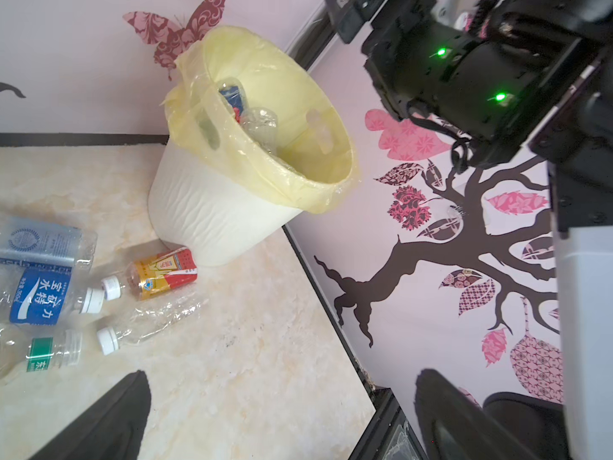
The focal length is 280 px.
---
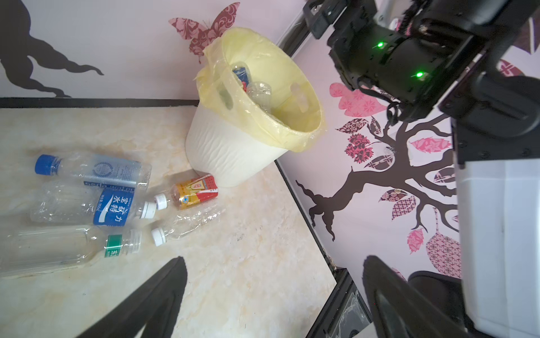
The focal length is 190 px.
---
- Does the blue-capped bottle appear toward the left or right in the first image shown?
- Left
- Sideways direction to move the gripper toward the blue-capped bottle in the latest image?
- Left
